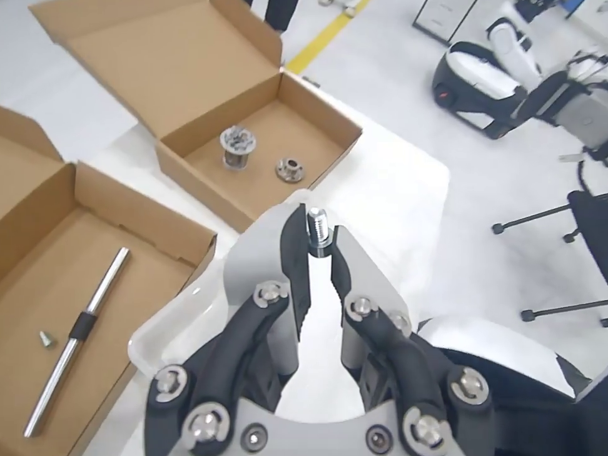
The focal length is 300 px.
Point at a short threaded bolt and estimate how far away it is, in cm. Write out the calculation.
Location: (316, 220)
Edge pixels: (318, 208), (321, 258)
Size in pixels = sqrt((321 - 318)^2 + (258 - 208)^2) = 50 px
Physical size: about 2.2 cm
Depth = focal length * physical size / size in pixels = 300 * 2.2 / 50 = 13.2 cm
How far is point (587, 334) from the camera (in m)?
1.529
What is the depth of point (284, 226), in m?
0.115
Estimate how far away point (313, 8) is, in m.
2.371
